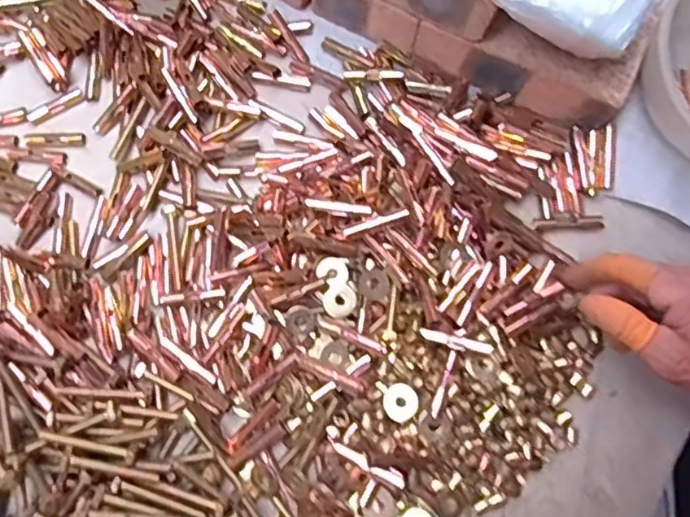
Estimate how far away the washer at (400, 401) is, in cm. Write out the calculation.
Endpoints: (400, 383), (400, 424)
True size ≈ 2.8 cm
Size in the image = 424 - 383 = 41 px
Focal length ≈ 620 px
Distance = focal length × true size / size in the image = 620 × 2.8 / 41 = 42.3 cm
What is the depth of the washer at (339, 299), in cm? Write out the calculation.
Endpoints: (321, 301), (357, 301)
True size ≈ 2.5 cm
Size in the image = 357 - 321 = 36 px
Distance = focal length × true size / size in the image = 620 × 2.5 / 36 = 43.1 cm
